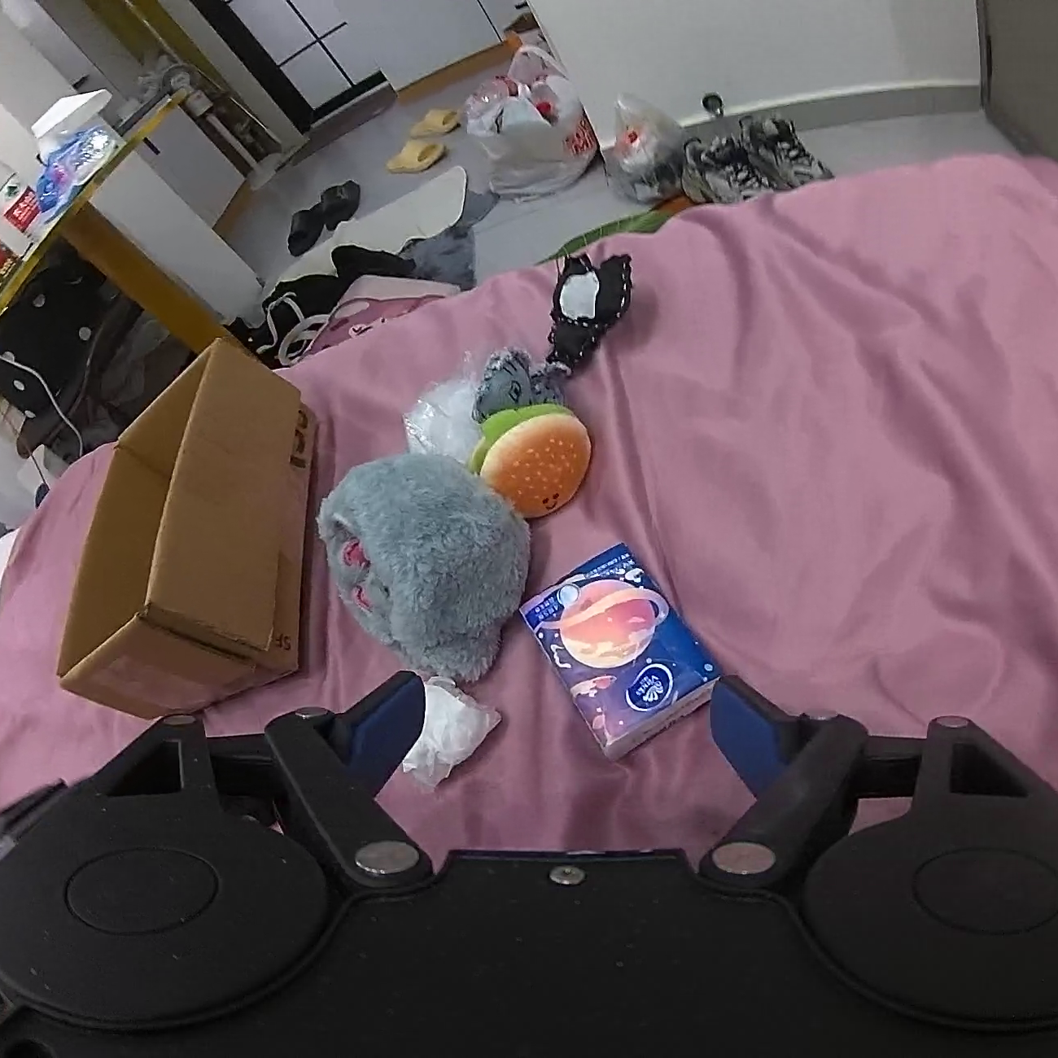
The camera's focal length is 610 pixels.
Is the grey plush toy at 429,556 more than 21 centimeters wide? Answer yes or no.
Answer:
no
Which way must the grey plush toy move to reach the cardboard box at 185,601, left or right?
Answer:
left
